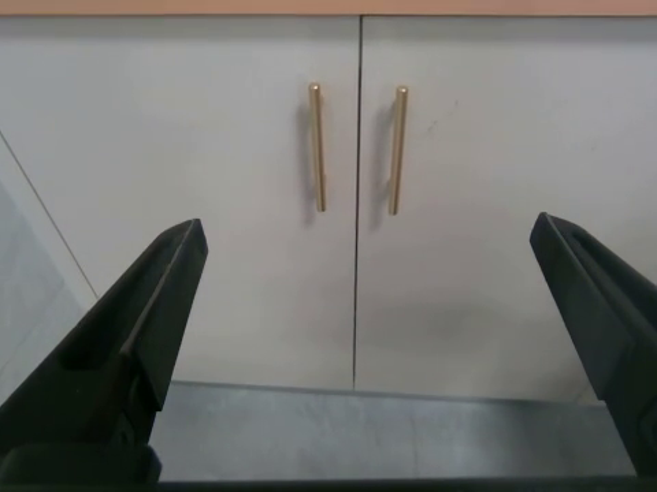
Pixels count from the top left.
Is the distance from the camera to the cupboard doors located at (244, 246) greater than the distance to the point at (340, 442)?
no
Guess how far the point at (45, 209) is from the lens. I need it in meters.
0.530 meters, roughly.
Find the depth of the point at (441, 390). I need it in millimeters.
764 millimeters.
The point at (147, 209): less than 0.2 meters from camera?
no
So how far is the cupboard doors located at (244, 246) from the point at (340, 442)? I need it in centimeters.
Estimated: 48.3 centimeters.
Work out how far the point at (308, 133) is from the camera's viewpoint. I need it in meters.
Maybe 0.434 meters.
